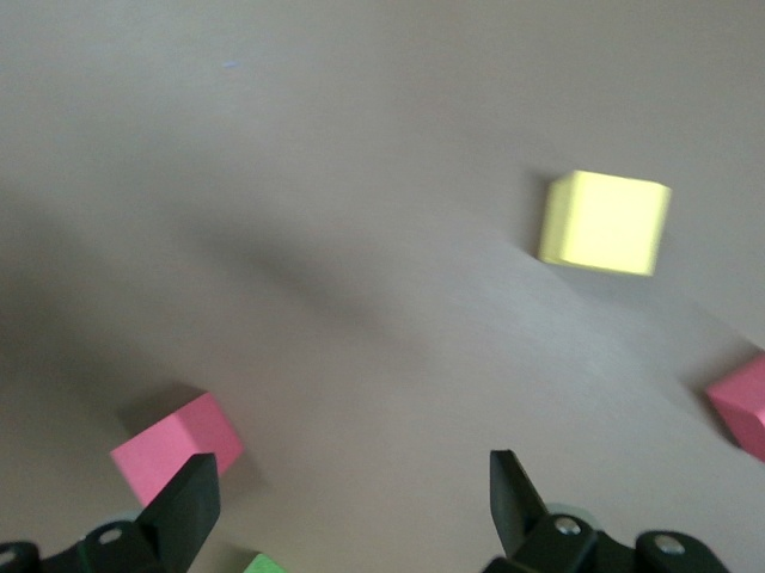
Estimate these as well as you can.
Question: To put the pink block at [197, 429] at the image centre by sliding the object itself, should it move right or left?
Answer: Right

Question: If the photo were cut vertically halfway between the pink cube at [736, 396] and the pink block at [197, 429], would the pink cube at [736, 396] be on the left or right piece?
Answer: Right

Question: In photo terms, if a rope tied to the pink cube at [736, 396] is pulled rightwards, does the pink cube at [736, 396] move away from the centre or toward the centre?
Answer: Away from the centre

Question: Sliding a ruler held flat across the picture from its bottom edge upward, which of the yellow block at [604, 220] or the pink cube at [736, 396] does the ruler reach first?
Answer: The pink cube

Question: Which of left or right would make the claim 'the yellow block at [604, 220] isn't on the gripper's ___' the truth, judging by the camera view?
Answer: Left

